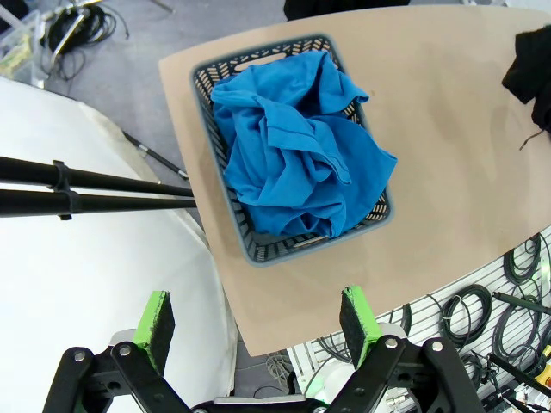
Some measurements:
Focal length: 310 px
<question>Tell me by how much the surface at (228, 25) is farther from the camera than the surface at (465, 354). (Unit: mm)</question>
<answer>702 millimetres</answer>
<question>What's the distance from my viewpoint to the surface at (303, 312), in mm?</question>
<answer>550 millimetres</answer>
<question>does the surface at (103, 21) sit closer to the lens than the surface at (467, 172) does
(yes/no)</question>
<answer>no</answer>
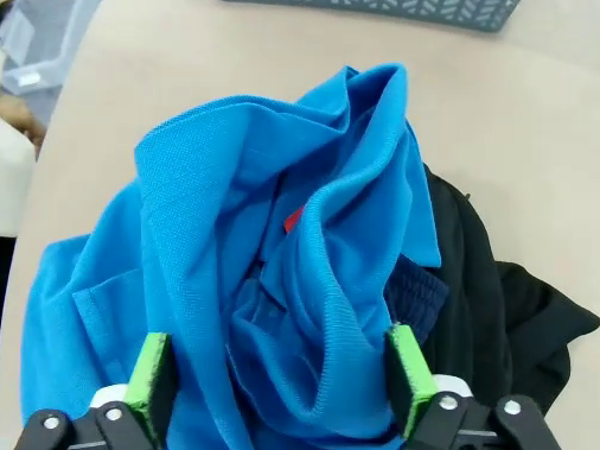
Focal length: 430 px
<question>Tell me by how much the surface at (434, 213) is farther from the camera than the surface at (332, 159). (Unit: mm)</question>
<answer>48 millimetres</answer>
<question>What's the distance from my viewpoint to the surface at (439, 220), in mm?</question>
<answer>241 millimetres</answer>
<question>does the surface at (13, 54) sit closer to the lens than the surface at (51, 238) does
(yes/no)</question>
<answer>no</answer>
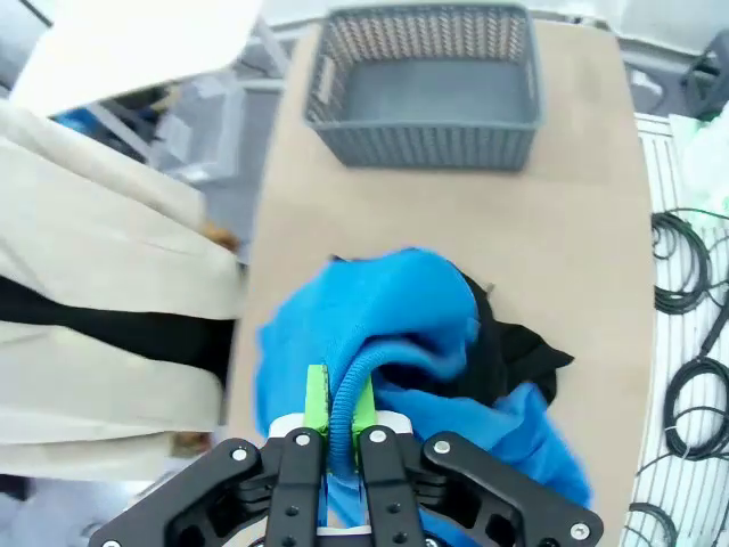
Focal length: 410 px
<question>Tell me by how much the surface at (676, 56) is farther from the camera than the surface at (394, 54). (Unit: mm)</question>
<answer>715 millimetres</answer>
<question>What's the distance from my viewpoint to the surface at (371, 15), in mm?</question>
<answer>535 millimetres</answer>
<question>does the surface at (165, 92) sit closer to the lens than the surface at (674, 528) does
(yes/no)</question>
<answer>no</answer>
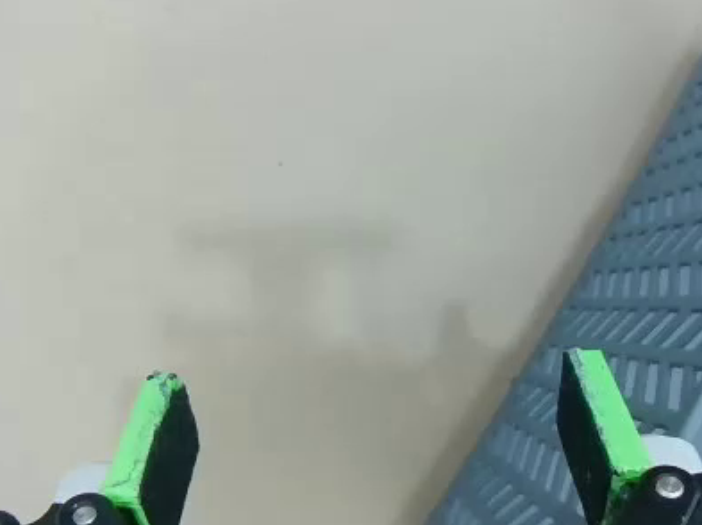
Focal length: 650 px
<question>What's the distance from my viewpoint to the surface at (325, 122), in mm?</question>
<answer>252 millimetres</answer>
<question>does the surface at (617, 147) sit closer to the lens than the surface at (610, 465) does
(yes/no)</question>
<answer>no</answer>
